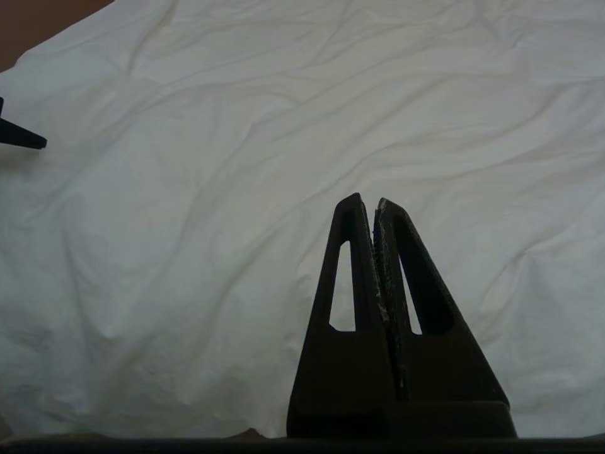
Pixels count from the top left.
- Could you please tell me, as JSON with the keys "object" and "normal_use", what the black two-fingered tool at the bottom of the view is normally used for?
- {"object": "gripper", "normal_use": "grasping and holding objects"}
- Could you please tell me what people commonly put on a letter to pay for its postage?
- A postage stamp
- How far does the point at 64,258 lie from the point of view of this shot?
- 44.1 cm.
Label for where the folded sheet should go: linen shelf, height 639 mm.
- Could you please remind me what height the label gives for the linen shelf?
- The label gives a height of 639 mm.
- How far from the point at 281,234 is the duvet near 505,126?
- 31.8 cm.
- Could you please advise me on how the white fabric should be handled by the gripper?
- Pinch a raised fold gently and lift it slowly so that the cloth doesn't snag or tear.
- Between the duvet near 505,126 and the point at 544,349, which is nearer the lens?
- The point at 544,349.
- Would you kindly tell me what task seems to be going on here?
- It isn't certain, but the robot may be about to straighten or fold the wrinkled white cloth.
